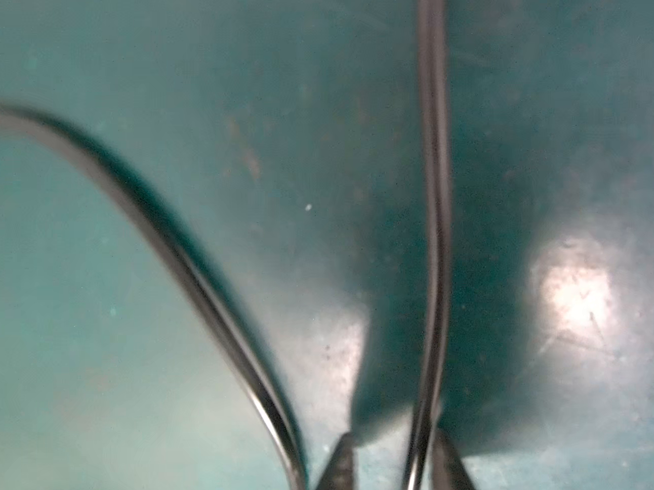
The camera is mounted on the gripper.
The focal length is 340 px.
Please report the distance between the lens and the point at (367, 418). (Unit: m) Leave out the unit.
0.095

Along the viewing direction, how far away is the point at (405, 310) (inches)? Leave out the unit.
3.2

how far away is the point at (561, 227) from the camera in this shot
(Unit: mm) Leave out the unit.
63

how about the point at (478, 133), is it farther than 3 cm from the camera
yep

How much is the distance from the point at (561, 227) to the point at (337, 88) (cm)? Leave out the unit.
5.3

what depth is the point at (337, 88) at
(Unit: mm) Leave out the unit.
70

